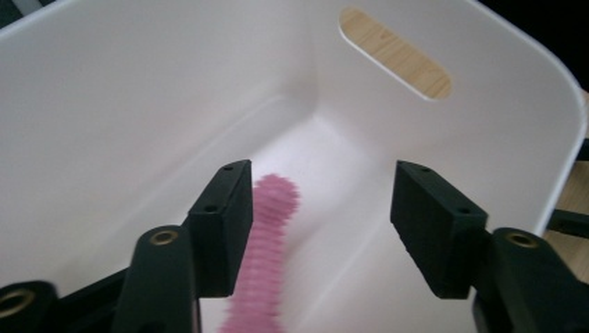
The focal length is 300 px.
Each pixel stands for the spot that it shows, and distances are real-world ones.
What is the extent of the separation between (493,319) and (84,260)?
242mm

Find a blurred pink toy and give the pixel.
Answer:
[268, 250]

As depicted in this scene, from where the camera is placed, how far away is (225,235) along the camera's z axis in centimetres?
7.4

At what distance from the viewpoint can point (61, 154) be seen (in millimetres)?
161

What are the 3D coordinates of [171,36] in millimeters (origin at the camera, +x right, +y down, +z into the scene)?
(-70, -74, 170)

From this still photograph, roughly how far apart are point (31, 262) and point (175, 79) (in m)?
0.14

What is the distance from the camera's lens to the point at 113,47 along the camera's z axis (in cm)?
14.8

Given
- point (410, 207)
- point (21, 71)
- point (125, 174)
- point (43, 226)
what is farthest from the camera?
point (125, 174)

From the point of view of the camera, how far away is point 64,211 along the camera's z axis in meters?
0.18

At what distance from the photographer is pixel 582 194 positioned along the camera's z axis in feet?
0.92

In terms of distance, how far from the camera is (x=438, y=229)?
7.7 centimetres

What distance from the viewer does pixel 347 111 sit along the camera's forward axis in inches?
9.85

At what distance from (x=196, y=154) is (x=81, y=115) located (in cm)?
9.5

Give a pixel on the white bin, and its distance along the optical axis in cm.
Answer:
(139, 89), 17.6 cm

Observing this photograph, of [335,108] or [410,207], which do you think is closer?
[410,207]

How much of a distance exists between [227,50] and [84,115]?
0.320 ft

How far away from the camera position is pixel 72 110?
0.496ft

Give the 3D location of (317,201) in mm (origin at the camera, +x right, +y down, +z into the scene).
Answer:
(19, 29, 251)

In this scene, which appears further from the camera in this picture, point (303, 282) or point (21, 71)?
point (303, 282)
